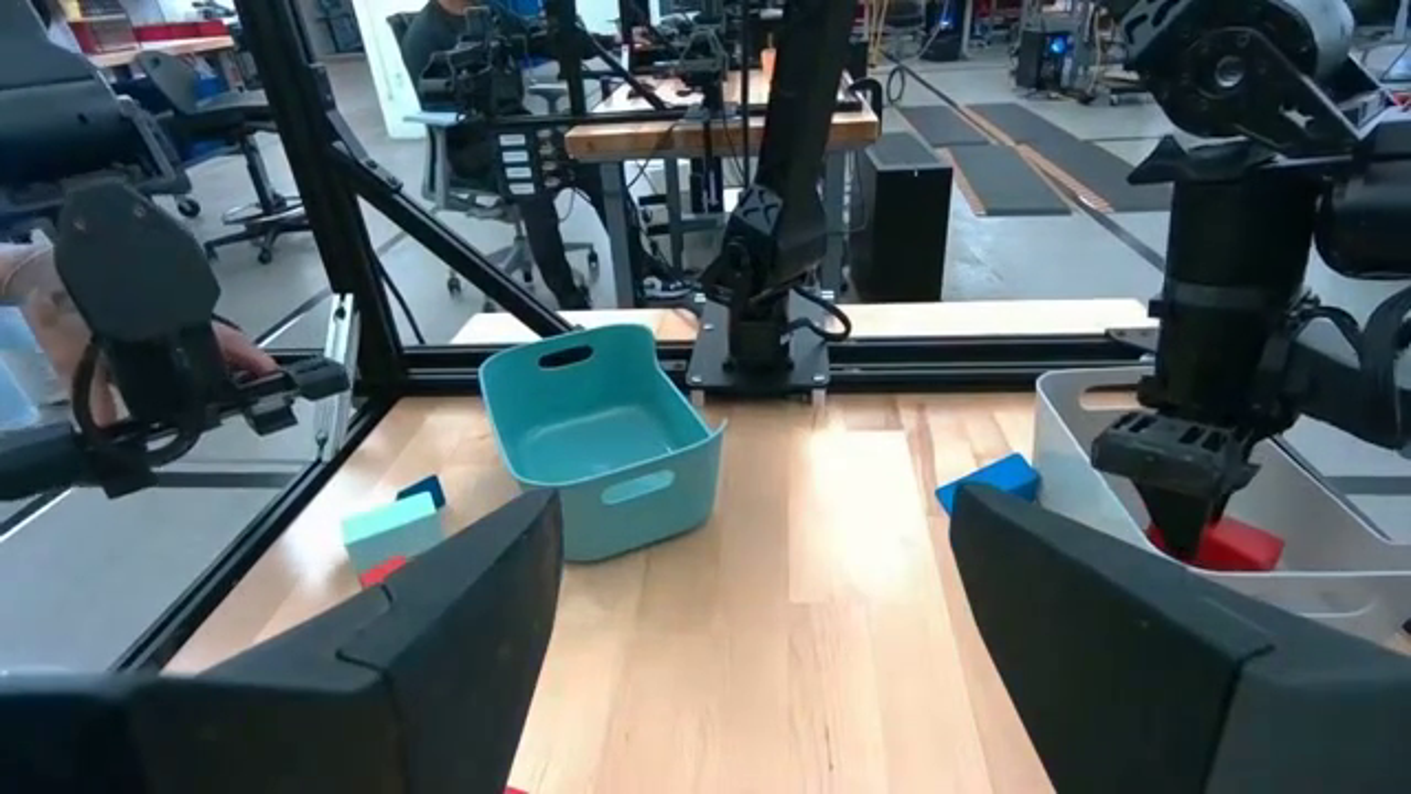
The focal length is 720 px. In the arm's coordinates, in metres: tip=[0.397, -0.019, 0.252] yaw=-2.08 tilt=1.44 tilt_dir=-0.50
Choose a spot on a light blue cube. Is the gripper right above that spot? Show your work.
Light blue cube: at (393, 530)
Where the gripper would land: below the image
Error right in the image ≈ -0.234 m
Error up in the image ≈ 0.285 m
Image right, in the arm's axes = (cos(yaw), sin(yaw)) = (cos(-2.08), sin(-2.08)) = (-0.487, -0.873)
Image up, in the arm's axes = (-sin(yaw), cos(yaw)) = (0.873, -0.487)
Move = error right × image right + error up × image up = -0.234 × (-0.487, -0.873) + 0.285 × (0.873, -0.487) = (0.363, 0.065) m
New position = tip + move = (0.397, -0.019) + (0.363, 0.065) = (0.760, 0.046) m
Distance to move = √(0.363² + 0.065²) = 0.369 m
Lined up (within 0.02 m)? 0.369 ≥ 0.02, so no
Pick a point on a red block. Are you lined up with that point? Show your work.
Red block: at (1242, 550)
Where the gripper would land: below the image
Error right in the image ≈ 0.272 m
Error up in the image ≈ 0.216 m
Image right, in the arm's axes = (cos(yaw), sin(yaw)) = (cos(-2.08), sin(-2.08)) = (-0.487, -0.873)
Image up, in the arm's axes = (-sin(yaw), cos(yaw)) = (0.873, -0.487)
Move = error right × image right + error up × image up = 0.272 × (-0.487, -0.873) + 0.216 × (0.873, -0.487) = (0.056, -0.343) m
New position = tip + move = (0.397, -0.019) + (0.056, -0.343) = (0.453, -0.362) m
Distance to move = √(0.056² + (-0.343)²) = 0.348 m
Lined up (within 0.02 m)? 0.348 ≥ 0.02, so no
